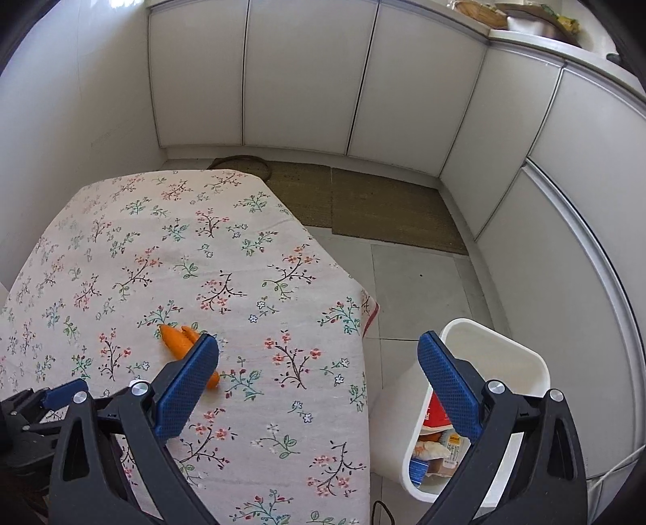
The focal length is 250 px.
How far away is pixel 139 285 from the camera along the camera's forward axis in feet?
0.794

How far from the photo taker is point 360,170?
93.8 cm

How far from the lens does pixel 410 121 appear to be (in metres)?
0.733

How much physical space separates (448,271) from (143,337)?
753 mm

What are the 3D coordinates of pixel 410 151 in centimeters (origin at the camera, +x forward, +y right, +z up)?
(82.8, 35.3, 44.3)

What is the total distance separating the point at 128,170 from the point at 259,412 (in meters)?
0.933

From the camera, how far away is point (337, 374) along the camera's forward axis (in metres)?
0.216

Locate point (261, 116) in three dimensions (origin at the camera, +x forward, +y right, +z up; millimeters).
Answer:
(751, -203, 535)

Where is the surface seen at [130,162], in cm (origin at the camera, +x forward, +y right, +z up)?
(65.8, -68.9, 38.5)

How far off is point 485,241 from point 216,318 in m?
0.709

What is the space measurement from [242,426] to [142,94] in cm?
105.0

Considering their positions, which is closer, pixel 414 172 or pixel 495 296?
pixel 495 296

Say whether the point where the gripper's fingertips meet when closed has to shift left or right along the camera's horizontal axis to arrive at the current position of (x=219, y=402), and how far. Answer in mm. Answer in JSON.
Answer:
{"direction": "left", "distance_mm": 88}

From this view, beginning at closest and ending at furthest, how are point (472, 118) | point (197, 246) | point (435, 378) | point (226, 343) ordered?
point (435, 378) → point (226, 343) → point (197, 246) → point (472, 118)

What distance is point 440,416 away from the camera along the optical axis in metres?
0.326

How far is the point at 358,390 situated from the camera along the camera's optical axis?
0.692ft

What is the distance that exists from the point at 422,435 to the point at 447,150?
94.0 cm

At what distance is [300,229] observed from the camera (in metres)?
0.331

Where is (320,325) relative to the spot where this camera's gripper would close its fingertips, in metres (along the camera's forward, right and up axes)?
(0.119, 0.001, -0.022)

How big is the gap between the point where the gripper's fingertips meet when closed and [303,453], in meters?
0.126

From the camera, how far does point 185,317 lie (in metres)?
0.229

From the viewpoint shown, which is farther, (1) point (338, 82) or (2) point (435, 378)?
(1) point (338, 82)

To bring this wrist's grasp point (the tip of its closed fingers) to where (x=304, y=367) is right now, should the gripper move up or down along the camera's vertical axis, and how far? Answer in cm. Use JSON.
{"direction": "down", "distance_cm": 5.6}

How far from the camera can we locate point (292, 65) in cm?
59.9

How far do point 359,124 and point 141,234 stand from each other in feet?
2.541

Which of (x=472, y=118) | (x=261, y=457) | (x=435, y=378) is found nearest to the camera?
(x=435, y=378)

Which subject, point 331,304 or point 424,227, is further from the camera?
point 424,227
